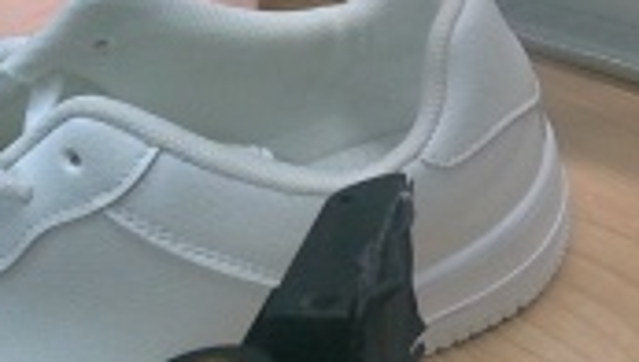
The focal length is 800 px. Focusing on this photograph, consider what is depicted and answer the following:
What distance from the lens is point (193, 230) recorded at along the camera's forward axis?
0.19 metres

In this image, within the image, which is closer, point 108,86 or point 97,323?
point 97,323

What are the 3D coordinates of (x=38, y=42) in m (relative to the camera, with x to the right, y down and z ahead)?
(-0.069, -0.035, 0.223)

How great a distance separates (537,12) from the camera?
0.33 metres

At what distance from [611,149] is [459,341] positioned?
0.09m

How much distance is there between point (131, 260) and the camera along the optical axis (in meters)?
0.20

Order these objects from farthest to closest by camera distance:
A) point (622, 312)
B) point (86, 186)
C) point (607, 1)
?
point (607, 1)
point (622, 312)
point (86, 186)

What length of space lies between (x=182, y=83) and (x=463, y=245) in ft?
0.30

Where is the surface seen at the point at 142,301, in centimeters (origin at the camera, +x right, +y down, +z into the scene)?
(-4.0, 2.8, 20.2)

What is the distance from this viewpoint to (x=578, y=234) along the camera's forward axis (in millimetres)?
250

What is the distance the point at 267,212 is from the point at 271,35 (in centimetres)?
6.5

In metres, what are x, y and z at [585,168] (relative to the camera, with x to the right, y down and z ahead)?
(0.092, -0.005, 0.268)

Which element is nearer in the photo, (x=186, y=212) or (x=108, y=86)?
(x=186, y=212)

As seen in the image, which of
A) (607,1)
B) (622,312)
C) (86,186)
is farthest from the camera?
(607,1)

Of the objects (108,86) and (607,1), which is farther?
(607,1)

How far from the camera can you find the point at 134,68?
234mm

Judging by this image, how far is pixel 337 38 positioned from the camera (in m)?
0.24

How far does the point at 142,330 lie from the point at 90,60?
0.07 m

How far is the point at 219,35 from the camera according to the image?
23.2cm

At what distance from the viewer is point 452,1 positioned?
0.19 meters

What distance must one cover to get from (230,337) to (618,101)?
0.17 metres

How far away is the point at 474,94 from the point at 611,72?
124mm

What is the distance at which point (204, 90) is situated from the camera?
24.3 centimetres
